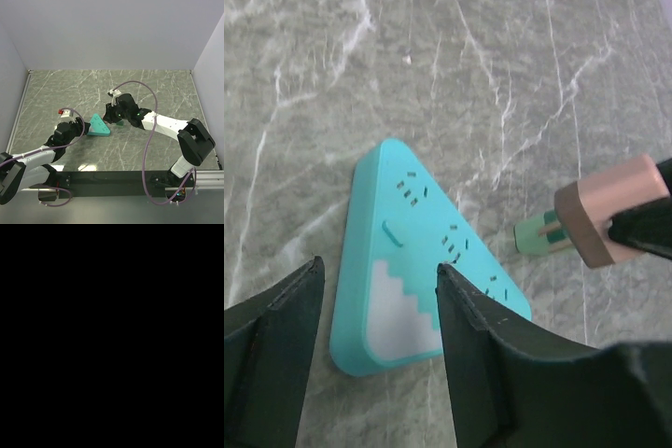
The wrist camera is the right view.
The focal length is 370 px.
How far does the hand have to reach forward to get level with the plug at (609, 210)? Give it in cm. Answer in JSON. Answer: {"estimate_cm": 3.0}
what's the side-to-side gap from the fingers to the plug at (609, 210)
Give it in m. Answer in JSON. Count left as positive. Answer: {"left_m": -0.103}
